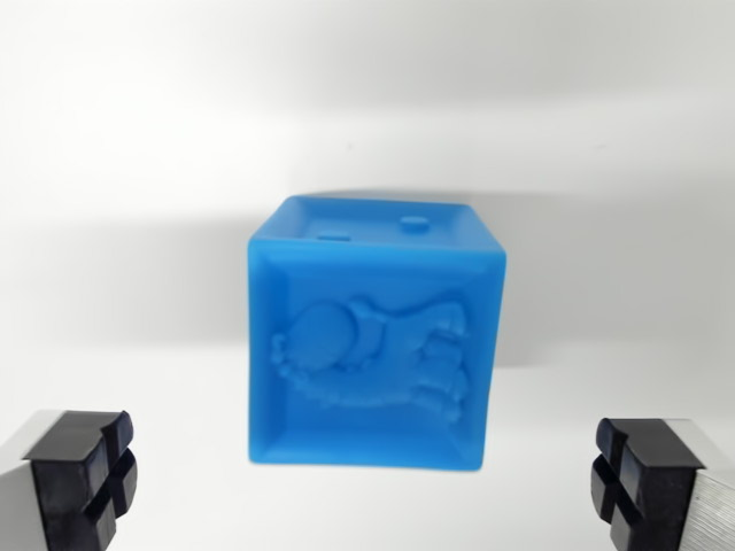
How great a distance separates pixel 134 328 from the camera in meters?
0.18

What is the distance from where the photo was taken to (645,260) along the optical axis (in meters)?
0.17

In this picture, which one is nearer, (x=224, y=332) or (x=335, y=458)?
(x=335, y=458)

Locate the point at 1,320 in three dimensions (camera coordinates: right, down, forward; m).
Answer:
(-0.115, 0.013, 0.179)

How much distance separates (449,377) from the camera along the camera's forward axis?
12.8cm

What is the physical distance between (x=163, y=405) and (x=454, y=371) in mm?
106

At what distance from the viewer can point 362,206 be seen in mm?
164

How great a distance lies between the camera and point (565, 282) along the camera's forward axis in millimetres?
175

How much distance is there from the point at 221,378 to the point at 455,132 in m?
0.10

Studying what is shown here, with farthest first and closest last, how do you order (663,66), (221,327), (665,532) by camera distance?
(221,327), (663,66), (665,532)

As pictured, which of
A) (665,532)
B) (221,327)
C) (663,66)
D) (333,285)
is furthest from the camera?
(221,327)

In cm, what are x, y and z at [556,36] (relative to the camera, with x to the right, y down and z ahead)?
(4.8, -6.4, 15.6)

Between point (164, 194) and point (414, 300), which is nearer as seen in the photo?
point (414, 300)

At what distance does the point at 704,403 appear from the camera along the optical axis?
186 mm

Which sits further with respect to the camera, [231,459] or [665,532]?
[231,459]

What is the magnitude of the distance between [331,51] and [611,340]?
0.390 ft

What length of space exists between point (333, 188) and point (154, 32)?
0.06 metres

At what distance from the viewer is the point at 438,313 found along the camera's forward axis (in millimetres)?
125

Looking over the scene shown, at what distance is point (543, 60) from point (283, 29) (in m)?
0.07

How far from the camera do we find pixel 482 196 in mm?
168

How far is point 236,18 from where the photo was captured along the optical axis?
0.15 m

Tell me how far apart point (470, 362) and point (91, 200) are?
0.387 feet

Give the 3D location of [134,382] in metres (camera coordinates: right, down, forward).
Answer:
(-0.076, 0.033, 0.185)
